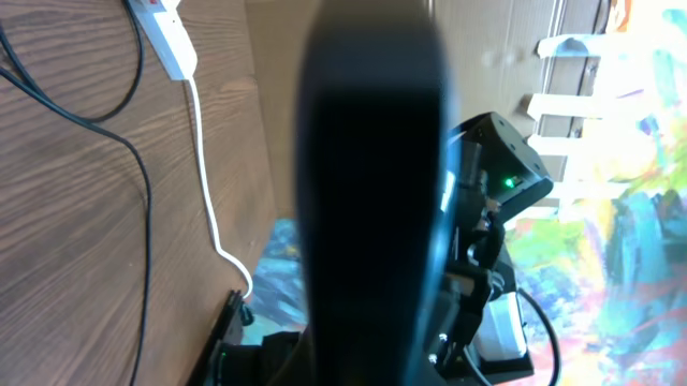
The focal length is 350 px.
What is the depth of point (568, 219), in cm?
107.2
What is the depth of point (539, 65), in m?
0.880
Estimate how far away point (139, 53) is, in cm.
42.4
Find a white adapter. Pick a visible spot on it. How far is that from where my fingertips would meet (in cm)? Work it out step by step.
Where the fingertips would meet: pixel (341, 317), depth ≈ 9.5 cm
White adapter: pixel (158, 17), depth ≈ 42.2 cm
Ahead = object depth - fingertip depth = 42.2 - 9.5 = 32.7 cm
Right of the fingertips ≈ -22.6 cm
Down from the fingertips ≈ -24.9 cm
Total distance = √(ahead² + right² + down²) = √(32.7² + (-22.6)² + (-24.9)²) = 46.9 cm
